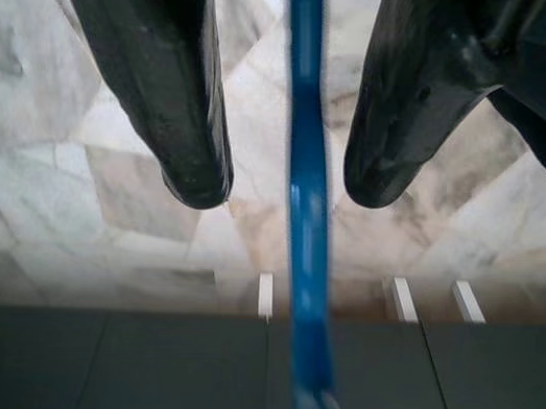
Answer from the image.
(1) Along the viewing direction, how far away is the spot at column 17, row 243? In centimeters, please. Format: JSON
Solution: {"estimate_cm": 116.0}
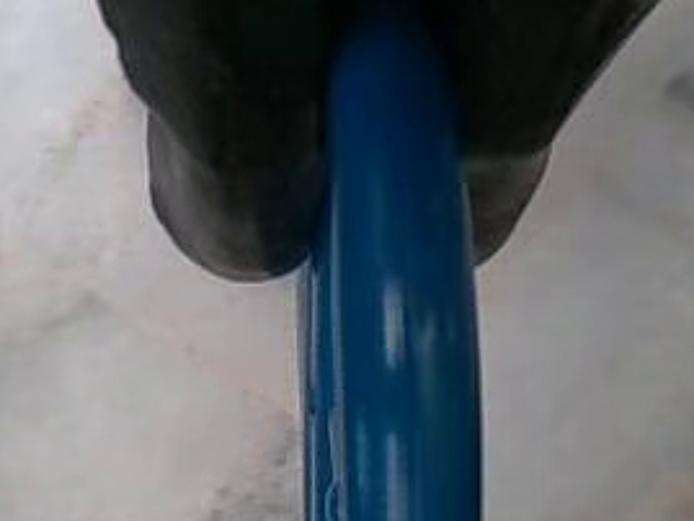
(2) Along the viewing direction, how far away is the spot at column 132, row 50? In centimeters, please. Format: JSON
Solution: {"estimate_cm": 7.2}
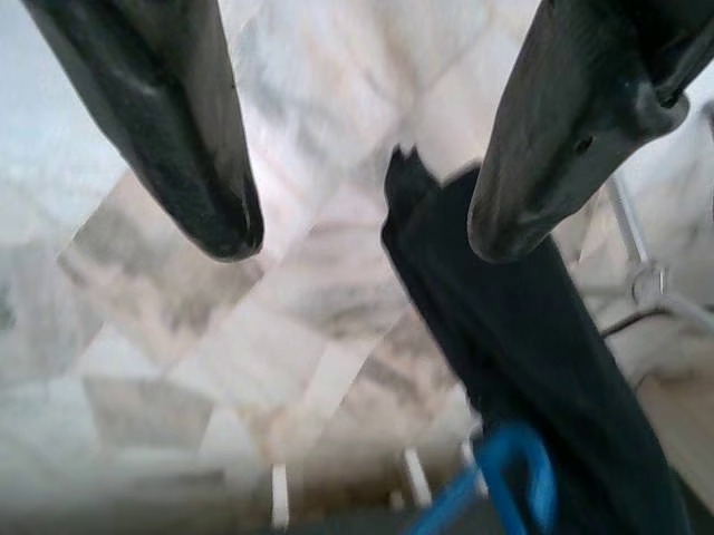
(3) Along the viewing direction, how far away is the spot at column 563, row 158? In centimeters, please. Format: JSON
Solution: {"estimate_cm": 6.5}
